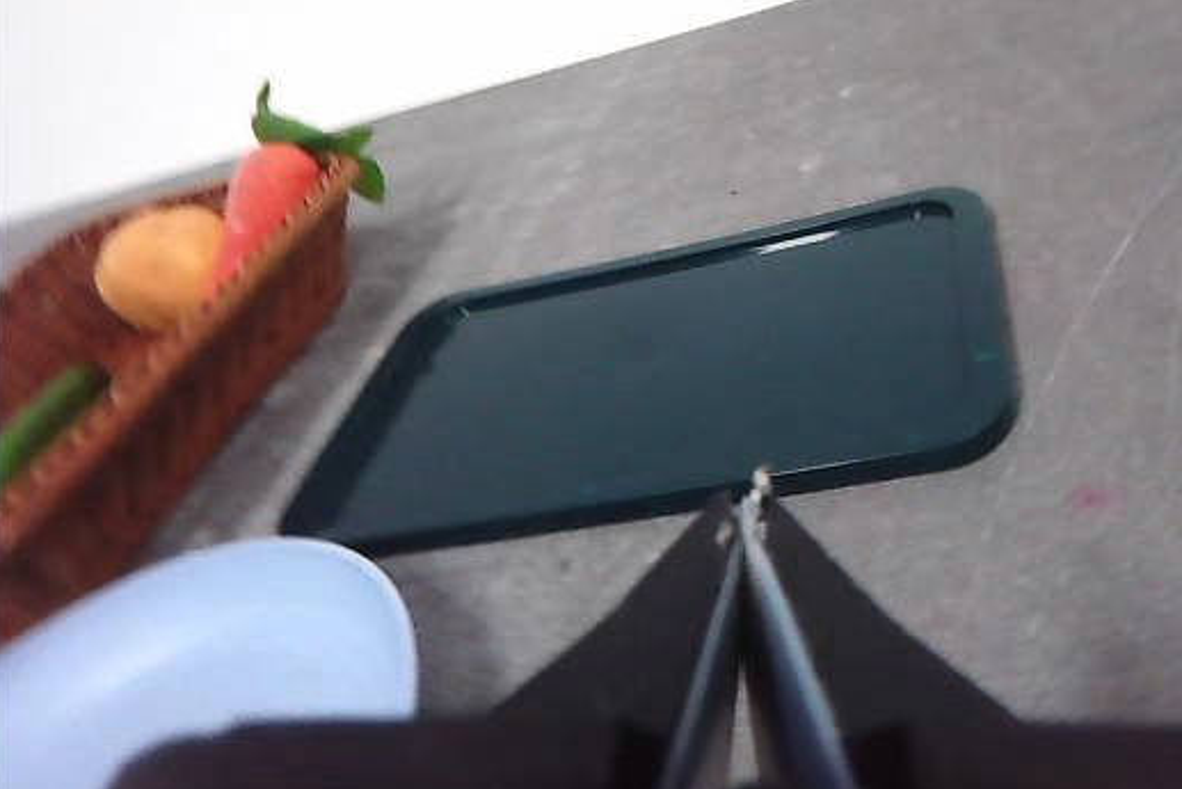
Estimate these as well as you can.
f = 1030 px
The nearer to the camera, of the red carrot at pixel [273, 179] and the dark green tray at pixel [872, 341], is the dark green tray.
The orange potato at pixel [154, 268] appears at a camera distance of 0.50 m.
